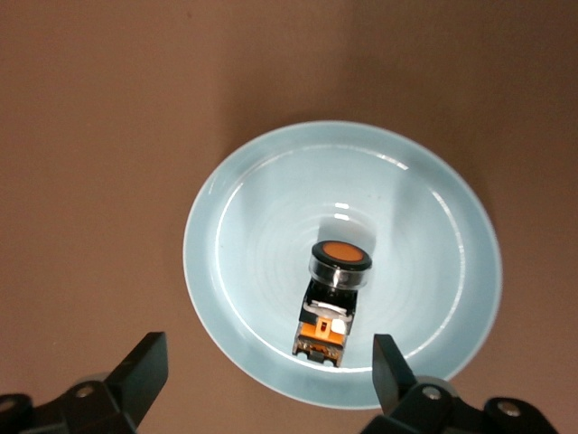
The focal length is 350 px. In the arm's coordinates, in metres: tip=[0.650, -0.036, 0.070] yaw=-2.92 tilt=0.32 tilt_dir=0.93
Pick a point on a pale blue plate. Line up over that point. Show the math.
Pale blue plate: pixel (254, 272)
Spot straight below the gripper: (299, 289)
Offset right in the image ≈ -0.031 m
Offset up in the image ≈ 0.010 m
Image right, in the arm's axes = (cos(yaw), sin(yaw)) = (cos(-2.92), sin(-2.92)) = (-0.976, -0.220)
Image up, in the arm's axes = (-sin(yaw), cos(yaw)) = (0.220, -0.976)
Move = offset right × image right + offset up × image up = -0.031 × (-0.976, -0.220) + 0.010 × (0.220, -0.976) = (0.032, -0.003) m
Goal = tip + move = (0.650, -0.036) + (0.032, -0.003) = (0.682, -0.039) m
Distance to move = √(0.032² + (-0.003)²) = 0.032 m
Already lined up (within 0.02 m)? 0.032 ≥ 0.02, so no
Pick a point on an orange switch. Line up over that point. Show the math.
Orange switch: pixel (331, 299)
Spot straight below the gripper: (299, 289)
Offset right in the image ≈ 0.024 m
Offset up in the image ≈ 0.011 m, ignoring height (the point only appears below the landing spot because of the viewpoint)
Image right, in the arm's axes = (cos(yaw), sin(yaw)) = (cos(-2.92), sin(-2.92)) = (-0.976, -0.220)
Image up, in the arm's axes = (-sin(yaw), cos(yaw)) = (0.220, -0.976)
Move = offset right × image right + offset up × image up = 0.024 × (-0.976, -0.220) + 0.011 × (0.220, -0.976) = (-0.021, -0.016) m
Goal = tip + move = (0.650, -0.036) + (-0.021, -0.016) = (0.629, -0.052) m
Distance to move = √((-0.021)² + (-0.016)²) = 0.026 m
Already lined up (within 0.02 m)? 0.026 ≥ 0.02, so no
